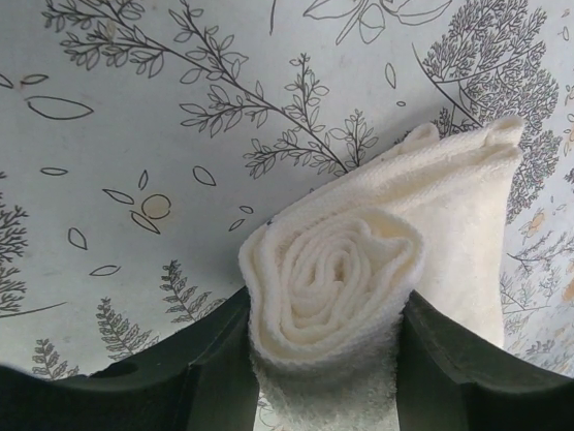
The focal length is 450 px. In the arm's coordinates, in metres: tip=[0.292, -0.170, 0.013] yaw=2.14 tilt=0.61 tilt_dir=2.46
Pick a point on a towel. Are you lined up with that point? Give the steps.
Towel: pixel (391, 233)
Spot straight below the gripper: (308, 263)
Offset right in the image ~ 0.017 m
Offset up in the image ~ 0.021 m
Image right, in the arm's axes = (cos(yaw), sin(yaw)) = (cos(2.14), sin(2.14)) = (-0.539, 0.842)
Image up, in the arm's axes = (-sin(yaw), cos(yaw)) = (-0.842, -0.539)
Move = offset right * image right + offset up * image up = 0.017 * (-0.539, 0.842) + 0.021 * (-0.842, -0.539) = (-0.027, 0.003) m
New position = tip + move = (0.292, -0.170) + (-0.027, 0.003) = (0.265, -0.167) m
Length of the move = sqrt((-0.027)**2 + 0.003**2) = 0.027 m
Lined up (within 0.02 m)? 0.027 >= 0.02, so no
